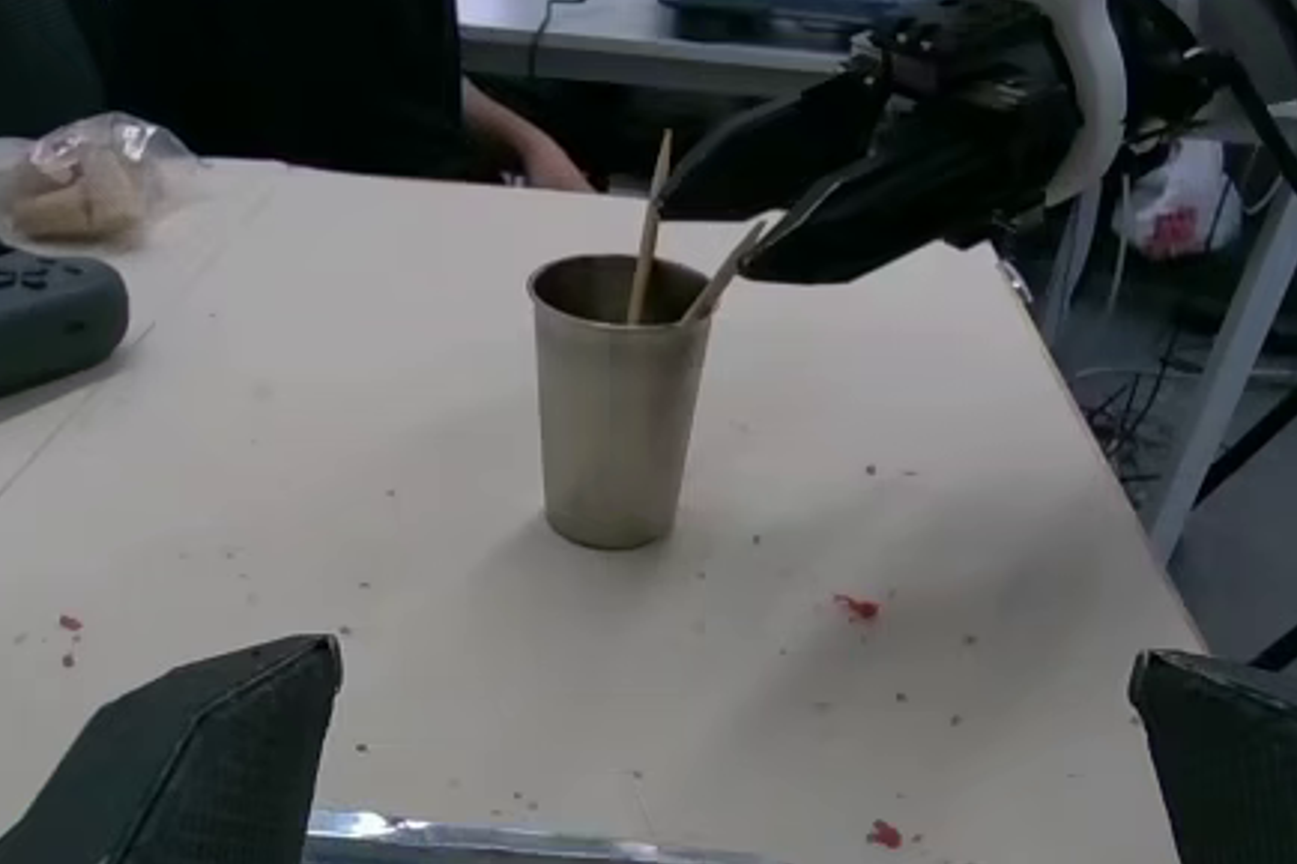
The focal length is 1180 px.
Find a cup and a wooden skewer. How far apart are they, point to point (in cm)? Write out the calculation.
Cup: pixel (614, 381), depth: about 35.6 cm
Wooden skewer: pixel (647, 246), depth: about 35.8 cm
Gap across the image: about 4.3 cm
Depth gap = 35.8 - 35.6 = 0.2 cm
Distance = sqrt(gap across the image^2 + depth gap^2) = sqrt(4.3^2 + 0.2^2) = 4.3 cm
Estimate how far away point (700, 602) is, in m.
0.381
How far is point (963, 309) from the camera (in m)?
0.609
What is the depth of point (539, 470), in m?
0.439
